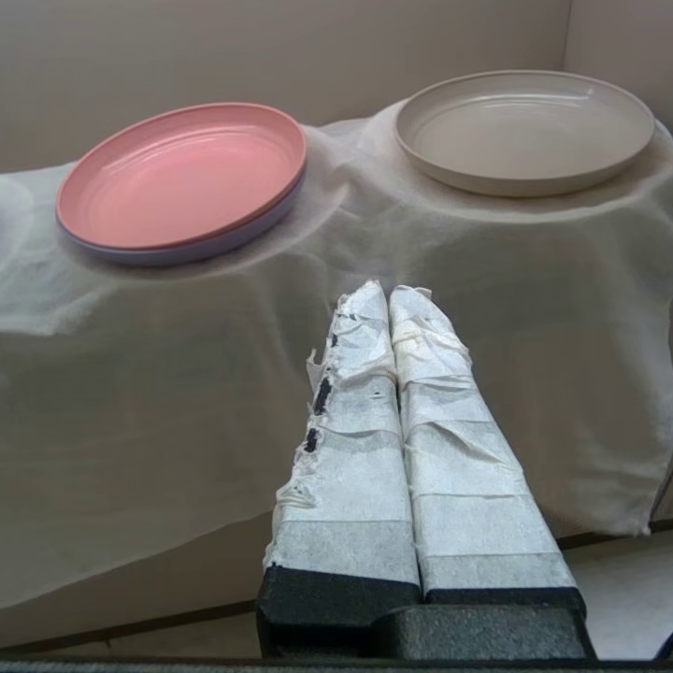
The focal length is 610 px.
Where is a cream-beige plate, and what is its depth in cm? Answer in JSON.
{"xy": [511, 132], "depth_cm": 50.5}
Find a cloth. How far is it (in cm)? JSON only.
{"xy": [9, 440], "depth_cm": 41.4}
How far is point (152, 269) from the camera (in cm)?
41.8
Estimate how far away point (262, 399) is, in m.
0.426
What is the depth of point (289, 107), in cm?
67.8
